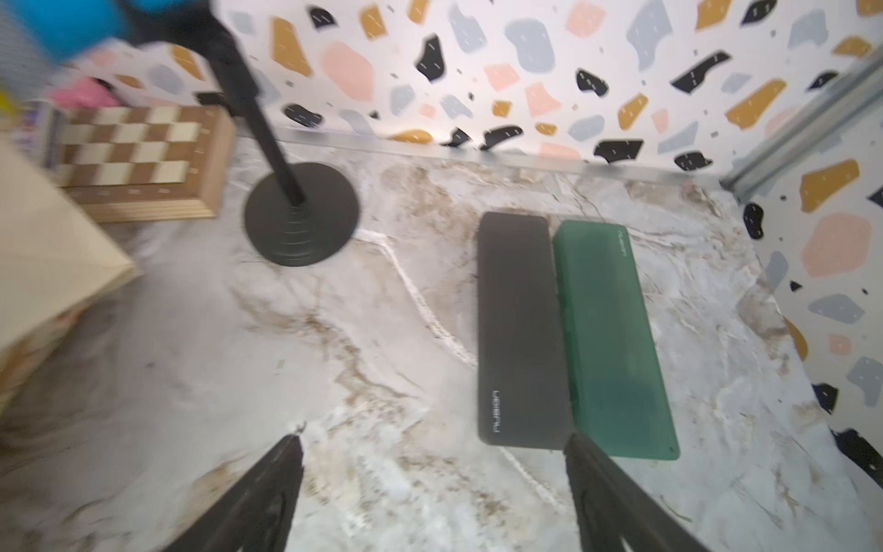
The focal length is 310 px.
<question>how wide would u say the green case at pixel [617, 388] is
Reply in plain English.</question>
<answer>The width across the green case at pixel [617, 388] works out to 7.5 centimetres.</answer>
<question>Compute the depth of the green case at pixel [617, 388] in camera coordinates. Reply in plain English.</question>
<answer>The distance from the camera to the green case at pixel [617, 388] is 24.4 centimetres.</answer>
